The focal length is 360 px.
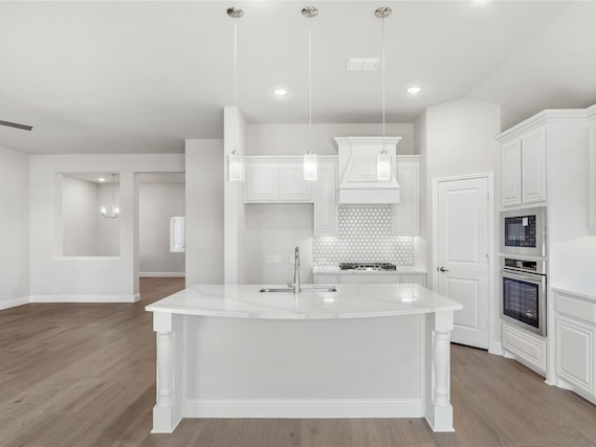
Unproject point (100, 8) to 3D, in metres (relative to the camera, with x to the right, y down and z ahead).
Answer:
(-1.36, -1.48, 2.57)

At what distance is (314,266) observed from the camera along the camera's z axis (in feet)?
16.6

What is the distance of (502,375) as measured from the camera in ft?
11.0

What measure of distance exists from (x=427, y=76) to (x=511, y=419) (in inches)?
120

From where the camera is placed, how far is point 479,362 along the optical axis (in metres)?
3.68

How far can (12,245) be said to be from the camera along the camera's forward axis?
6.67m

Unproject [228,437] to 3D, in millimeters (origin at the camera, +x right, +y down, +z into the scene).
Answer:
(-448, 1393, 2395)

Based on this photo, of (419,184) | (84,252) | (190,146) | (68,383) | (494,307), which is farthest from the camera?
(84,252)

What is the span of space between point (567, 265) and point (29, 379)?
4.97 m

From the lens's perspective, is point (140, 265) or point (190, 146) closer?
point (190, 146)

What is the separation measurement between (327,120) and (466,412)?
3.79 meters

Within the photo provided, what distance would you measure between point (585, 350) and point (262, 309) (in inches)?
99.9

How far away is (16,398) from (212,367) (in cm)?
176

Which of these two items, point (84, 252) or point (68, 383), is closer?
point (68, 383)

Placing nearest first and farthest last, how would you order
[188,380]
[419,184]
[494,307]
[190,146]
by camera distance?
[188,380], [494,307], [419,184], [190,146]

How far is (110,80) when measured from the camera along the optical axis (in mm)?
3709

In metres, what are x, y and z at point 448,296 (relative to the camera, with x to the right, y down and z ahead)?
(1.80, 0.87, 4.28)

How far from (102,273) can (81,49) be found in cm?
497

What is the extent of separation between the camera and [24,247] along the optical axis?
22.8ft

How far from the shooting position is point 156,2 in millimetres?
2488

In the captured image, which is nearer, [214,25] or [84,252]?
[214,25]

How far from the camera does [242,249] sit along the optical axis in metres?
4.76

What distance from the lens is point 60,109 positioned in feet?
15.0
